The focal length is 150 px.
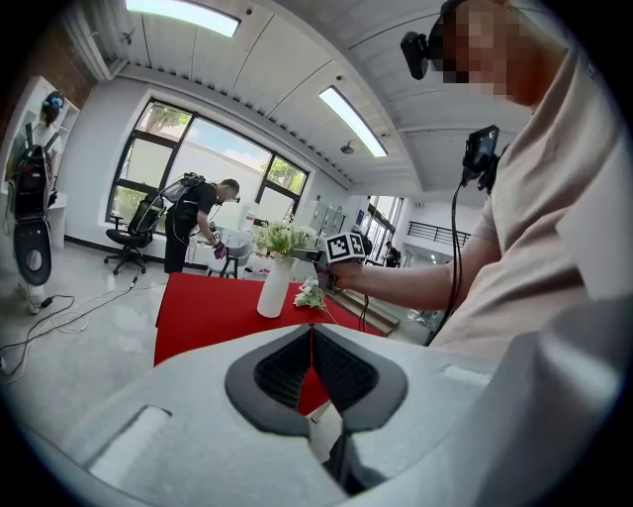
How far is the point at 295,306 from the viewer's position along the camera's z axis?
2.189 ft

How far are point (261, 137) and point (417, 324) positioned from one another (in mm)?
4761

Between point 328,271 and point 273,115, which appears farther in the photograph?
point 273,115

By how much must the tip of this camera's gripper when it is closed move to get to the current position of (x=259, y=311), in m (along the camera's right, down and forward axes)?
(-0.203, 0.164, 0.394)

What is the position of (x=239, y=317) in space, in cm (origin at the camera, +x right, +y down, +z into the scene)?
(-24.9, 22.4, 45.5)

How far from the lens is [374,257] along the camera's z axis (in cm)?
489.1

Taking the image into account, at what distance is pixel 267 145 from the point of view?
2.554 metres

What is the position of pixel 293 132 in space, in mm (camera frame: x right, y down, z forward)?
(-382, -2268, 2393)

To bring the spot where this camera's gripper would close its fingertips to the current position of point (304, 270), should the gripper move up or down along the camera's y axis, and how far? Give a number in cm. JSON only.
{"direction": "down", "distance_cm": 36.0}

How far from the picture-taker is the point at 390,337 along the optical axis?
6.884 feet

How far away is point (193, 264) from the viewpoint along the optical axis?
2140mm

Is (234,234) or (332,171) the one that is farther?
(332,171)

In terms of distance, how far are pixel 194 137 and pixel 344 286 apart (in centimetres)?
332.9

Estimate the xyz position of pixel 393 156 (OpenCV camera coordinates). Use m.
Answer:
(1.403, -1.665, 2.198)

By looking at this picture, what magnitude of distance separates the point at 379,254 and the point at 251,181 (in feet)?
14.435

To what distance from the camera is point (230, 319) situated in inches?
16.76

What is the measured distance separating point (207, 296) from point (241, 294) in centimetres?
15.1

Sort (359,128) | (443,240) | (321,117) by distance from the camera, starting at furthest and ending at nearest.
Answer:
(443,240) > (321,117) > (359,128)

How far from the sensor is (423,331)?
95.14 inches

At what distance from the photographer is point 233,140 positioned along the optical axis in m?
2.265

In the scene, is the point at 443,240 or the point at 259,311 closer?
the point at 259,311

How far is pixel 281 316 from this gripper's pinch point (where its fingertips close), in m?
0.501

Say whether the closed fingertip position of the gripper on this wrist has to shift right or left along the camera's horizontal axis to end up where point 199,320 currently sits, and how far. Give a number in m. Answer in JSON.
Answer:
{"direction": "left", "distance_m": 0.344}

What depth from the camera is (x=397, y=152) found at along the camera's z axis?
2.044 meters

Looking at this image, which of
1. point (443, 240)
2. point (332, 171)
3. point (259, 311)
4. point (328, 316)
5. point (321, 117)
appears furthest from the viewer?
point (443, 240)

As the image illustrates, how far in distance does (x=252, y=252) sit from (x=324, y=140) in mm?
2637

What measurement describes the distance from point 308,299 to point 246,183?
9.400 ft
